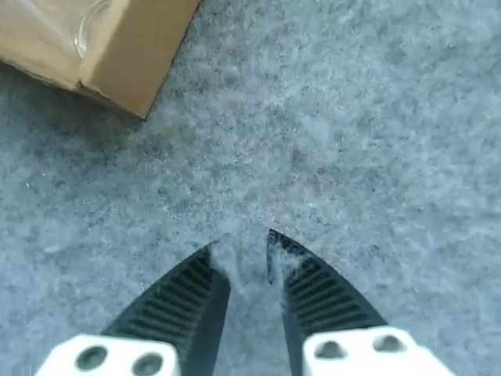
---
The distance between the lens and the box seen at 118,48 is 115 mm.
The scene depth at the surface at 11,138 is 158 mm.
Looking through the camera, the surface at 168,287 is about 100 mm away.
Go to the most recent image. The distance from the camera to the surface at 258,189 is 138 mm.
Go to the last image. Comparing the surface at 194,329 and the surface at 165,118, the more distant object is the surface at 165,118.
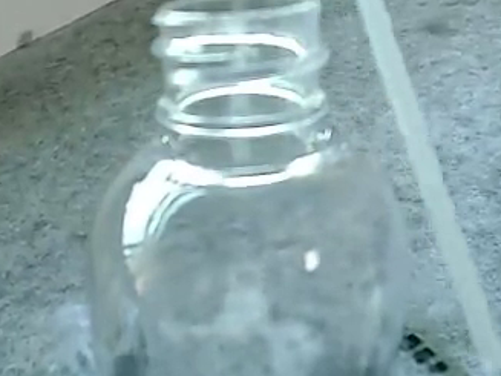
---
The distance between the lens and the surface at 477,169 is 308 mm.
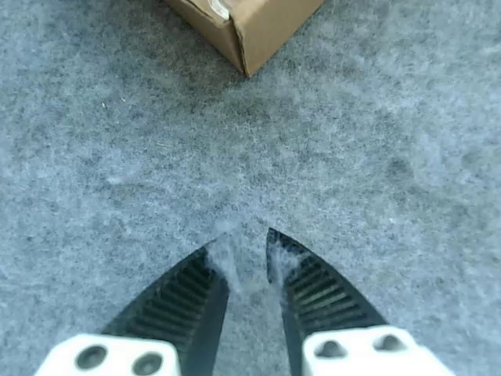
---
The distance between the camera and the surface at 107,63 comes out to 147 mm.
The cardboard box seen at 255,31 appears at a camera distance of 113 mm.
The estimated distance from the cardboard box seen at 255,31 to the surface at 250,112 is 33 mm.
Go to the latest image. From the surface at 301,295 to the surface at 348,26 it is 103 mm.
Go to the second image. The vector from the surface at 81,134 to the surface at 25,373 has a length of 159 mm.
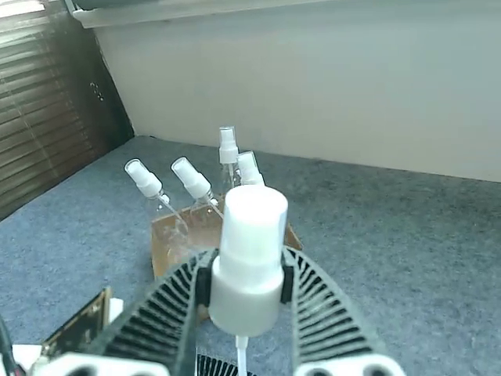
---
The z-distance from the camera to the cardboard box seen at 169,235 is 461 mm.
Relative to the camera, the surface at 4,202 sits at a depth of 621 mm.
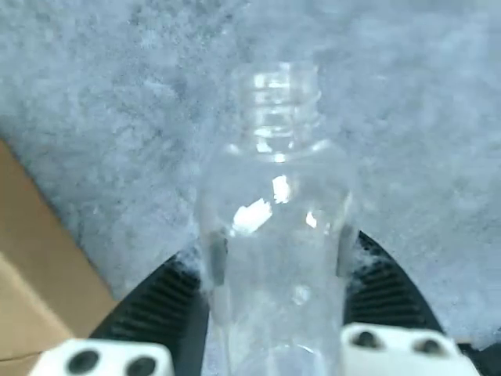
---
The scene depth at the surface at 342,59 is 137 mm.
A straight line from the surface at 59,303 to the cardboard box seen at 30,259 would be 23 mm long.
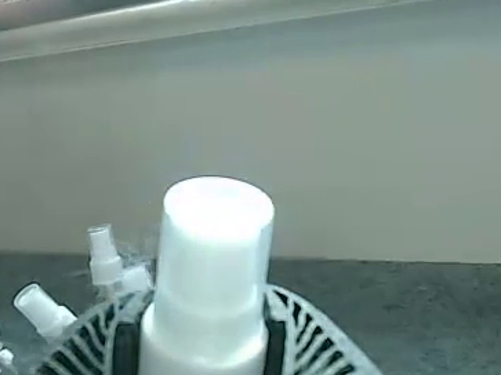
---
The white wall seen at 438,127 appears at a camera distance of 504 mm.
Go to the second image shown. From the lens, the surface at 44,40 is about 464 mm away.
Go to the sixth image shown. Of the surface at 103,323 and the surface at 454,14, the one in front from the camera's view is the surface at 103,323.
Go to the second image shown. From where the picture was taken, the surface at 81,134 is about 374 mm away.
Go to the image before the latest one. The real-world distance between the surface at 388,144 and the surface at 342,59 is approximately 45 mm.
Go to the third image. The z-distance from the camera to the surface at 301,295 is 100 mm.
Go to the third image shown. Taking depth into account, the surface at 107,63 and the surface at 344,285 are 125 mm apart.
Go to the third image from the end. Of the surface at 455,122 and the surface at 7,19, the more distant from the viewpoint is the surface at 7,19.
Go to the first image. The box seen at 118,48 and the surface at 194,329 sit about 90 mm from each other.
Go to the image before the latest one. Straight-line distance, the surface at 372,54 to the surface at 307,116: 34 mm.
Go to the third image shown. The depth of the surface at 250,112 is 139 mm.
